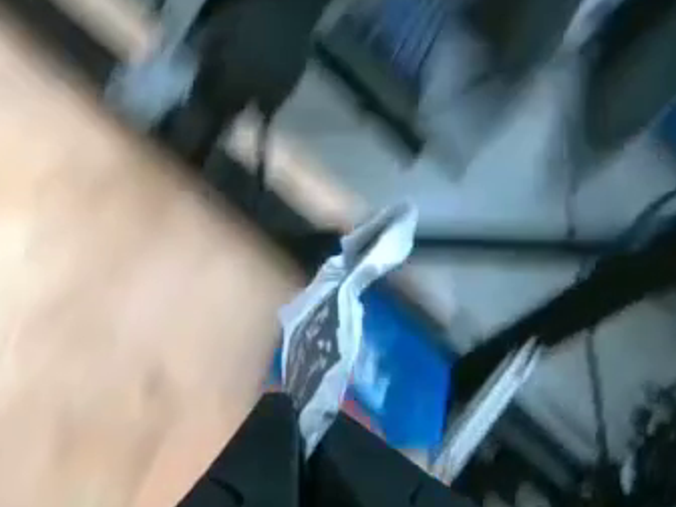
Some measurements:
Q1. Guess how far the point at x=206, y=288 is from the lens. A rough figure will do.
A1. Around 0.53 m

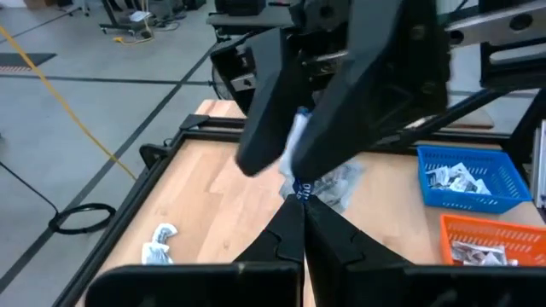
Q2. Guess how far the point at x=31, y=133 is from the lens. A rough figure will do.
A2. Around 2.28 m

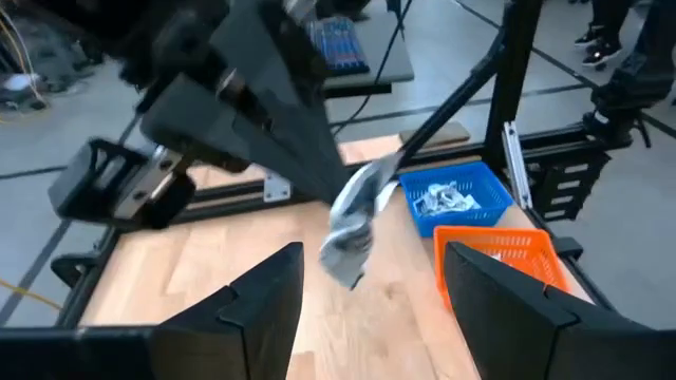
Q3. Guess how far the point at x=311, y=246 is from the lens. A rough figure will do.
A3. Around 0.57 m

